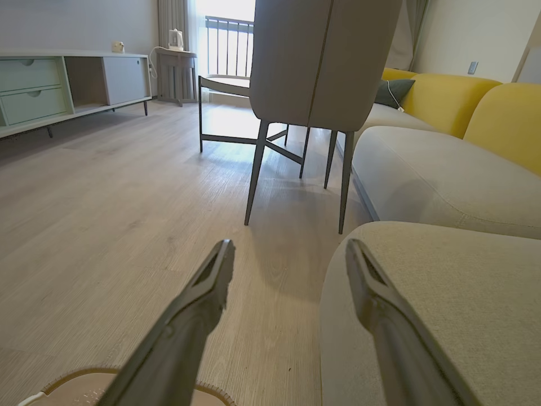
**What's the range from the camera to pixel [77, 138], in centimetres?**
198.7

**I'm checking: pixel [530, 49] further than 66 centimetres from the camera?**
yes

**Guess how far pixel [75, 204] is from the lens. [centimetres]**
118.4

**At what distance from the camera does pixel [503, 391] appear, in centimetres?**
22.8

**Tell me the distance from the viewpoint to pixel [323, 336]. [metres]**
0.522

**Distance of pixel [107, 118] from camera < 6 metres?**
yes

